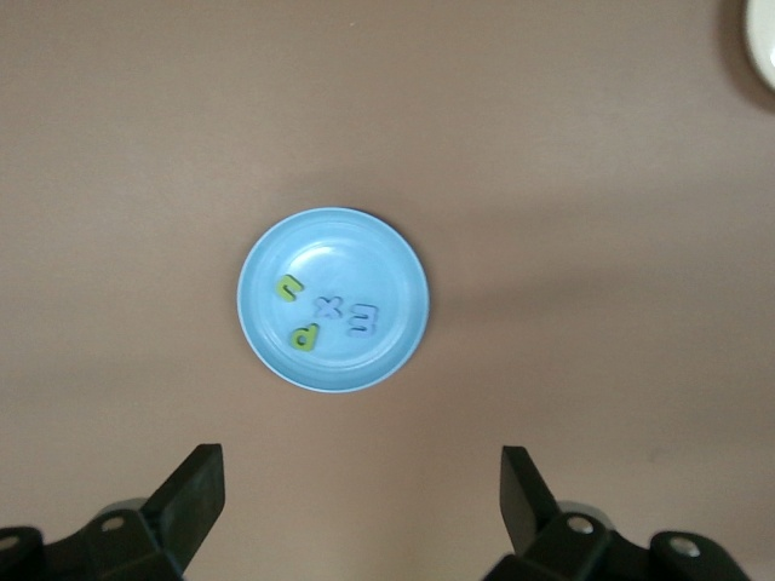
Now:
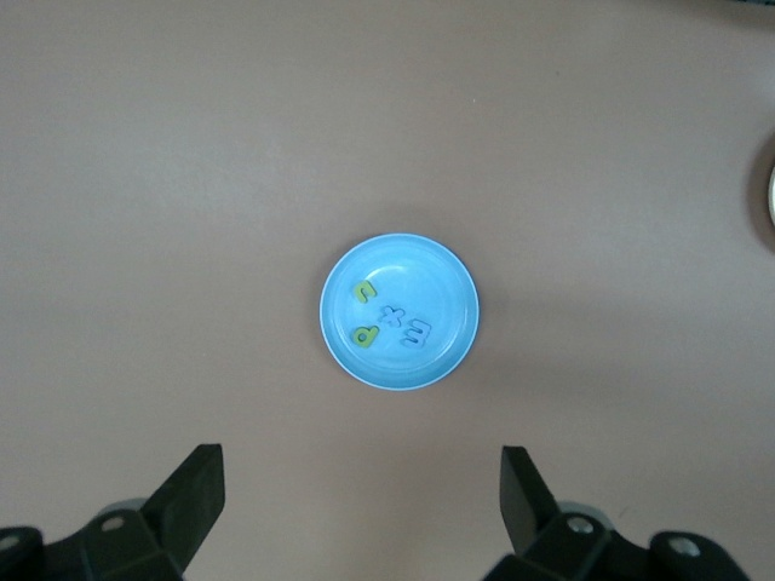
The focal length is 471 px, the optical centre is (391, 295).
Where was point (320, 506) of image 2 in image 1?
[314, 530]
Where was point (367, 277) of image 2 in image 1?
[287, 271]
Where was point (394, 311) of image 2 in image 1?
[329, 302]
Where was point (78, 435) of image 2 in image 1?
[30, 522]
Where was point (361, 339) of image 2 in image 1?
[301, 342]
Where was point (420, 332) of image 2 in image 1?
[366, 317]
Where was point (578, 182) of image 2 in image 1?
[505, 89]
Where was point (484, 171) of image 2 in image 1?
[389, 107]
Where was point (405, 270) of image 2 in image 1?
[328, 251]
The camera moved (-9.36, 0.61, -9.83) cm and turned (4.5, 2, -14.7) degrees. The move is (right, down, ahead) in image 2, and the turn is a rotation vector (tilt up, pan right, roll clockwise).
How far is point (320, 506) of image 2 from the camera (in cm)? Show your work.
In image 1: (314, 530)
Lens distortion: small
Without the rotation = (314, 530) rotated by (-4.5, -2, 14.7) degrees = (228, 549)
Parallax in x = 228 − 320 = -92 px
Pixels from centre = 228 − 391 = -163 px
Depth = (focal length × move right − pixels from centre × move ahead) ÷ parallax = (471 × (-9.36) − (-163) × (-9.83)) ÷ (-92) = (-4408.56 − 1602.29) ÷ (-92) = -6010.85 ÷ (-92) = 65.3 cm
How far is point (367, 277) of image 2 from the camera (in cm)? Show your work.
In image 1: (287, 271)
Lens distortion: small
Without the rotation = (287, 271) rotated by (-4.5, -2, 14.7) degrees = (275, 280)
Parallax in x = 275 − 367 = -92 px
Pixels from centre = 275 − 391 = -116 px
Depth = (focal length × move right − pixels from centre × move ahead) ÷ parallax = (471 × (-9.36) − (-116) × (-9.83)) ÷ (-92) = (-4408.56 − 1140.28) ÷ (-92) = -5548.84 ÷ (-92) = 60.3 cm
